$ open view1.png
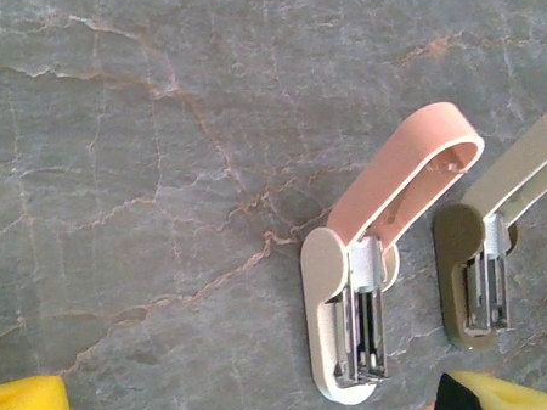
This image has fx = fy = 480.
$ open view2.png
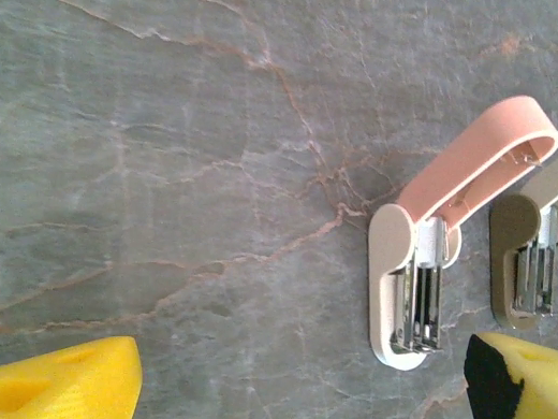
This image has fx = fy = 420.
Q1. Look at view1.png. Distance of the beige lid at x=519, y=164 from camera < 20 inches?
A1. yep

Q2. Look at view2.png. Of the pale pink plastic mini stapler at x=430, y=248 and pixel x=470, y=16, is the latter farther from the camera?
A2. yep

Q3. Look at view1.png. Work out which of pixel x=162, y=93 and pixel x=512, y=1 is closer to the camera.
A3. pixel x=162, y=93

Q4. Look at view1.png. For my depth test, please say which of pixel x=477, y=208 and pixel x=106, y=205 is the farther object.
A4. pixel x=477, y=208

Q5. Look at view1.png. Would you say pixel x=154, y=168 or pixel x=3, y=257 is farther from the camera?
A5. pixel x=154, y=168

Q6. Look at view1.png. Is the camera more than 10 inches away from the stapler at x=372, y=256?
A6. nope

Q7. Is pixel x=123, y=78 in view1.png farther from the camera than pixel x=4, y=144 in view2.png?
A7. yep

